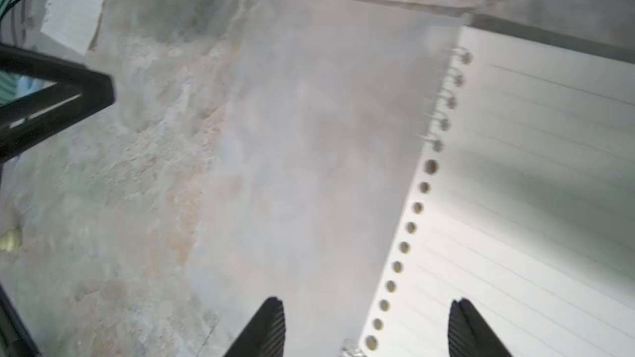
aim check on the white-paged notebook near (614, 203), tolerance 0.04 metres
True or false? False
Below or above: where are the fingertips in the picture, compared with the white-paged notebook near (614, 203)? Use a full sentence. The fingertips appear below the white-paged notebook near (614, 203) in the picture.
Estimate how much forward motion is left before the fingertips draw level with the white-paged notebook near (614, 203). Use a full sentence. Depth-wise, along the approach, the white-paged notebook near (614, 203) lies in front of the fingers by 1.7 inches.
